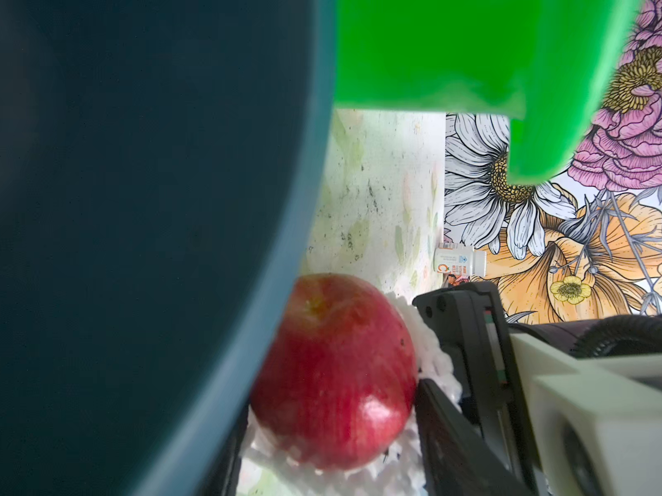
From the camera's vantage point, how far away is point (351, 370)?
0.086 m

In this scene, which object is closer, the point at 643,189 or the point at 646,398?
the point at 646,398

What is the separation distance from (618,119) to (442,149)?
0.319m

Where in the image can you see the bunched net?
(436, 356)

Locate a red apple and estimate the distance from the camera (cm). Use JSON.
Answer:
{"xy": [334, 373], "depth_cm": 8.5}

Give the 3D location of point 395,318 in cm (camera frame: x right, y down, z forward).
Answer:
(2.4, 2.5, 10.6)

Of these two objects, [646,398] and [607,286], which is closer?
[646,398]

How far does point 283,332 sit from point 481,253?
46.2 centimetres

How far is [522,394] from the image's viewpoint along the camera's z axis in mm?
122

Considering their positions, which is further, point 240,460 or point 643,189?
point 643,189

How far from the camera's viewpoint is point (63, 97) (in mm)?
48

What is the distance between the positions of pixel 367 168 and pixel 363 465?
0.173 meters

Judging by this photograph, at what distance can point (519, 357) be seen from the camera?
12.3cm

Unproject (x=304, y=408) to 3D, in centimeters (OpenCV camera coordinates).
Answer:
(-0.8, 4.4, 8.4)

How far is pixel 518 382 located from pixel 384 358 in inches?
3.02

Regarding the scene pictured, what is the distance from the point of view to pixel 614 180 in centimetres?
50.8

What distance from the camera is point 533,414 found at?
0.085 m

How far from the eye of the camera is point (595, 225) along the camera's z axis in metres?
0.536

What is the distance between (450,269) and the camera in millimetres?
489
